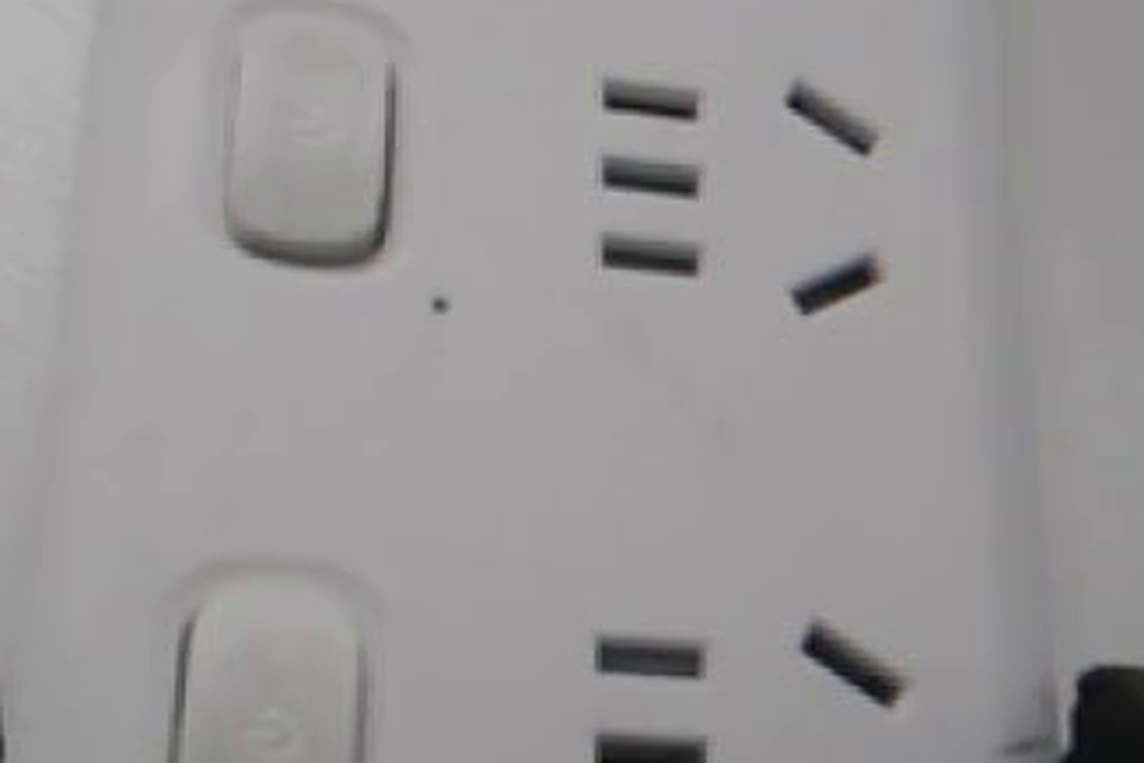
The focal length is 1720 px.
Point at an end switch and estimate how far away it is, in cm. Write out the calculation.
Location: (267, 733)
Opposite edges: (174, 726), (362, 742)
Size in the image = √((362 - 174)² + (742 - 726)²) = 189 px
Actual size ≈ 1.2 cm
Distance from the camera = focal length × actual size / size in the image = 1720 × 1.2 / 189 = 10.9 cm
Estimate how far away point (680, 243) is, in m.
0.12
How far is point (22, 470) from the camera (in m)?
0.13
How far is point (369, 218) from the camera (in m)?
0.12
